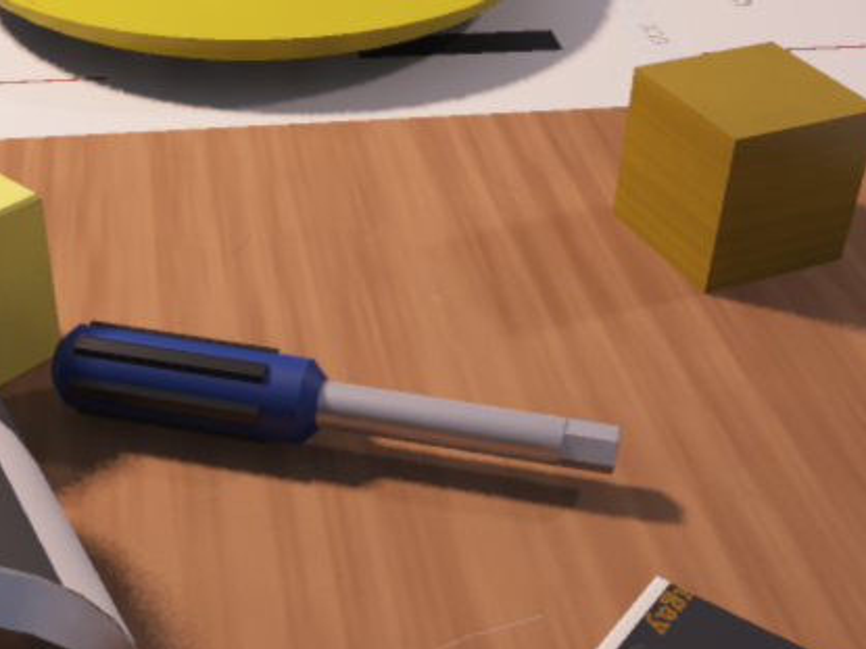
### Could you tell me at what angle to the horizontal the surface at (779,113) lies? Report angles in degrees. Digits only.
0

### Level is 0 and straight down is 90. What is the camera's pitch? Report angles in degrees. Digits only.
35

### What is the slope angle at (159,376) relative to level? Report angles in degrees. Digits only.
53

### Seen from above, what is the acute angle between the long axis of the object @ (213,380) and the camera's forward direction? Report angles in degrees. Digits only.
81

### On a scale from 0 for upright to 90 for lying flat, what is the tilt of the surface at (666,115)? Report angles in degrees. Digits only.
0

